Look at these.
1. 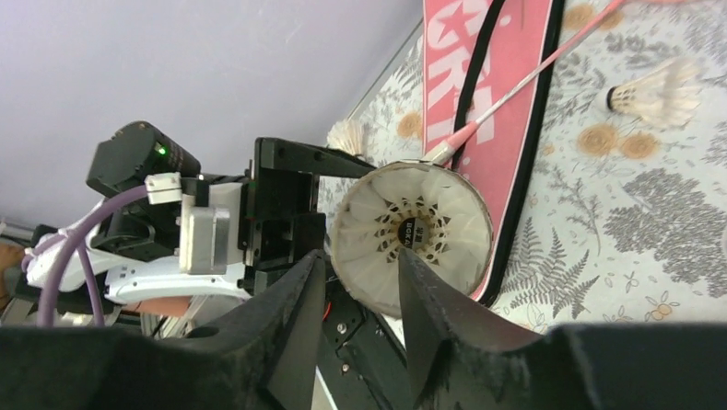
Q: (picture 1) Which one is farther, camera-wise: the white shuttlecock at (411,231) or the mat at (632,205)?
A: The mat
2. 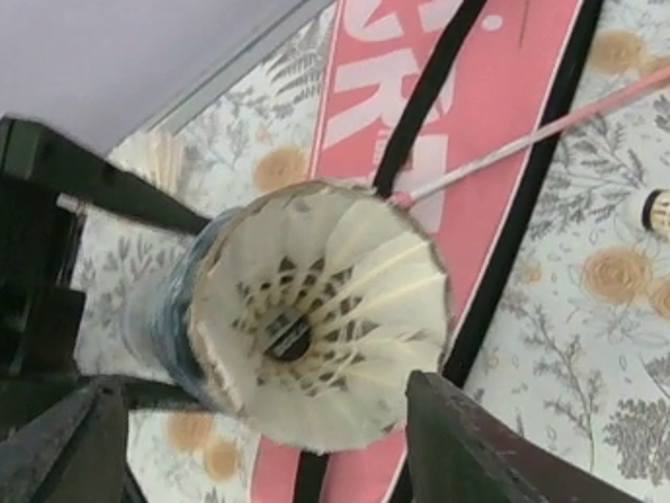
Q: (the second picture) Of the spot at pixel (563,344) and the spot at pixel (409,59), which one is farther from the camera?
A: The spot at pixel (409,59)
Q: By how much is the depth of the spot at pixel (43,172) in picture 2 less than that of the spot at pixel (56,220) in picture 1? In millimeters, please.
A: 386 mm
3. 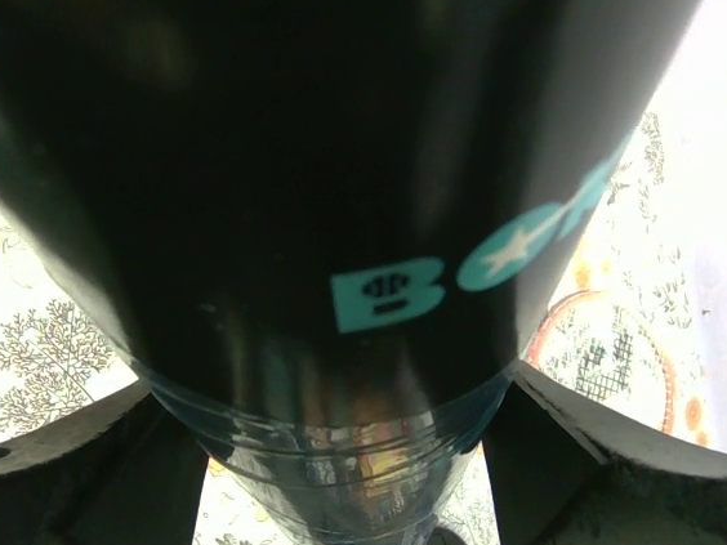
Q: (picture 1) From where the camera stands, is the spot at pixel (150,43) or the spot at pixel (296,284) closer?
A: The spot at pixel (296,284)
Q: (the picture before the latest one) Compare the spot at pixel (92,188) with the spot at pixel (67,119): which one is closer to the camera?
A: The spot at pixel (92,188)
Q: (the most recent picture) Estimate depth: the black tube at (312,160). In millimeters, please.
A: Approximately 49 mm
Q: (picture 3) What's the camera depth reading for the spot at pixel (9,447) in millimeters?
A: Approximately 77 mm
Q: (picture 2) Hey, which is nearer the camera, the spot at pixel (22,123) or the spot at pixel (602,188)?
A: The spot at pixel (22,123)
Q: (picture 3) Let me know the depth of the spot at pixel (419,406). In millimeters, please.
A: Approximately 81 mm
